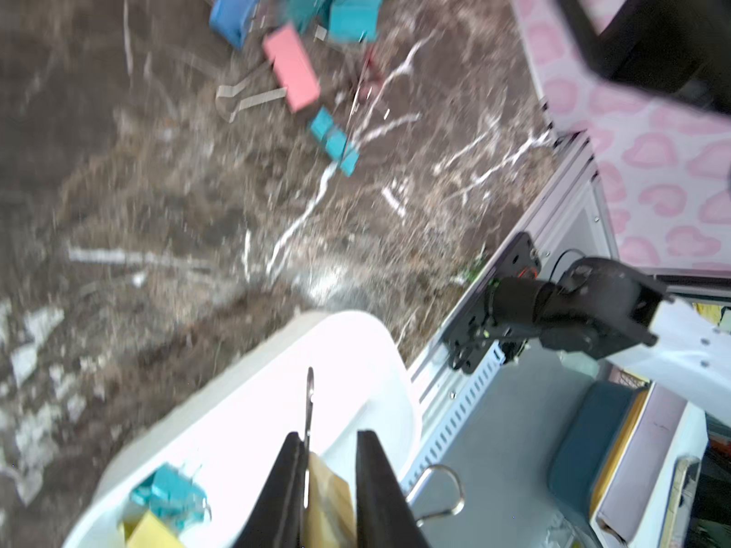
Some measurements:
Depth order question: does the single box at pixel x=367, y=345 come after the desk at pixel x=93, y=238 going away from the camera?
Yes.
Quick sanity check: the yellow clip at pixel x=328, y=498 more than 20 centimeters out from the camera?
No.
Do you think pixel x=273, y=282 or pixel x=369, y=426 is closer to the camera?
It's pixel x=273, y=282.
